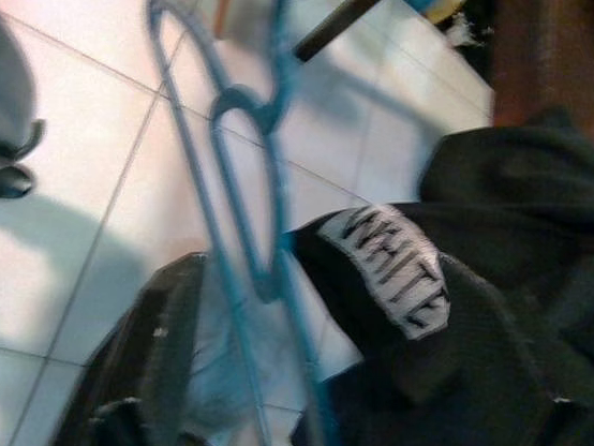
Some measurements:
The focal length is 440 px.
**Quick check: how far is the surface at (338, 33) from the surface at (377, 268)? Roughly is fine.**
Roughly 74 cm.

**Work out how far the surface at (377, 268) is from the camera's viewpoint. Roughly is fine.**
Roughly 36 cm from the viewpoint.

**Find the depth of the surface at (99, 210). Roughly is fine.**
I'd estimate 77 cm.

